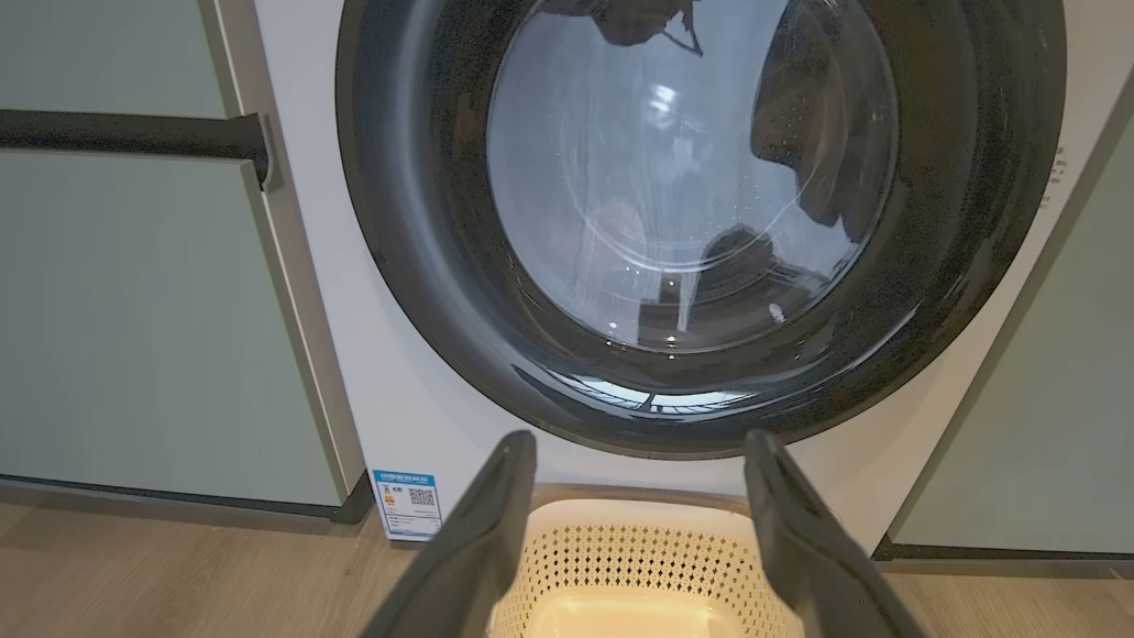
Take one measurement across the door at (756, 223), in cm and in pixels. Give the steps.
Physical span ≈ 46.8 cm
Opposite edges: (360, 223), (1031, 223)
Apparent span = 1031 - 360 = 671 px
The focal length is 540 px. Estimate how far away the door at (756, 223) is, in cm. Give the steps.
Distance = focal length · physical span / apparent span = 540 · 46.8 / 671 = 37.7 cm
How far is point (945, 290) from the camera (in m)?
0.400
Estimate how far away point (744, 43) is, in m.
0.349
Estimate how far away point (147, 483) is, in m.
0.586
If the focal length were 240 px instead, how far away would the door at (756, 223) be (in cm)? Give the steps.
Distance = focal length · physical span / apparent span = 240 · 46.8 / 671 = 16.7 cm
